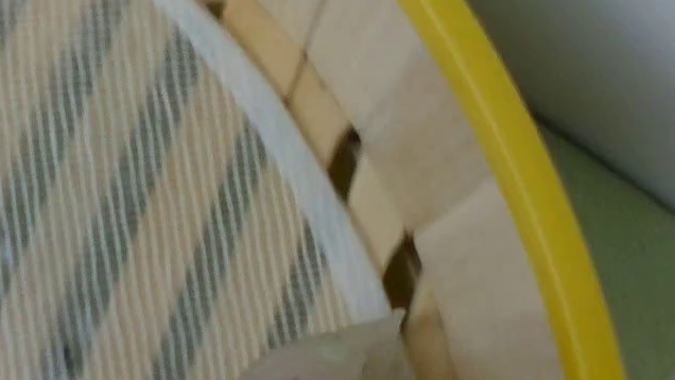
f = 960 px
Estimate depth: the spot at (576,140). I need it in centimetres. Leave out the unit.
18
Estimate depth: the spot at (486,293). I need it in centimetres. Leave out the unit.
13
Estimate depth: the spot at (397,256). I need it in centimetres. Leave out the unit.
14
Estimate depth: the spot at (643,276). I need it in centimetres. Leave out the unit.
17
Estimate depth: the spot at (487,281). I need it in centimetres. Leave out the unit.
13
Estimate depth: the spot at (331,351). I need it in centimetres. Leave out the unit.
11
